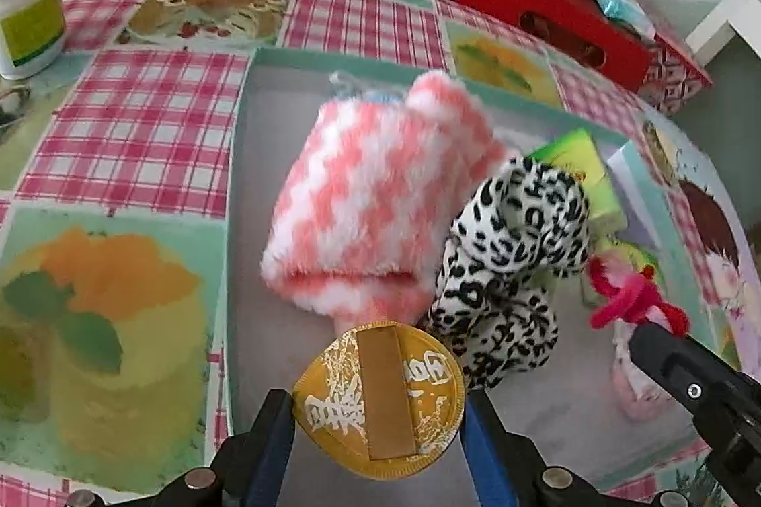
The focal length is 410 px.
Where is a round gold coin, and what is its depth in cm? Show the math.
Pixel: (328, 395)
Edge pixels: (330, 455), (441, 344)
Size in the image = √((441 − 330)² + (455 − 344)²) = 157 px
Actual size ≈ 4.7 cm
Depth = focal length × actual size ÷ size in the image = 410 × 4.7 ÷ 157 = 12.3 cm
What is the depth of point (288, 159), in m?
0.190
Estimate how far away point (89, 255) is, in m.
0.146
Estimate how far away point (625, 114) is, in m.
0.355
